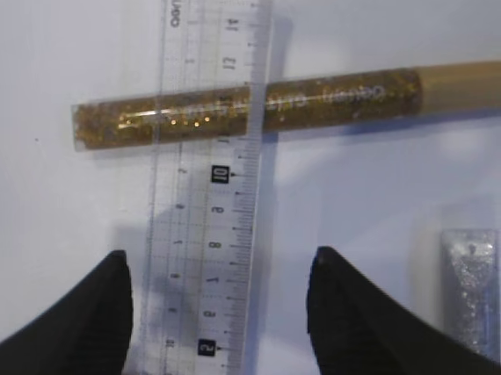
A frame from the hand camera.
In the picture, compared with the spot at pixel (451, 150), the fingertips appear lower.
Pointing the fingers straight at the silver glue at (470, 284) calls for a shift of 0.072 m right and 0.008 m down.
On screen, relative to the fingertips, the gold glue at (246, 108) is higher.
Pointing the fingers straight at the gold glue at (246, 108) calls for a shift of 0.009 m right and 0.040 m up.
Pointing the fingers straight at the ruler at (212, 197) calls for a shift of 0.001 m left and 0.016 m up.
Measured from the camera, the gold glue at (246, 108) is 0.119 m away.
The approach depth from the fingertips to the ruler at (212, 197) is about 0.009 m.
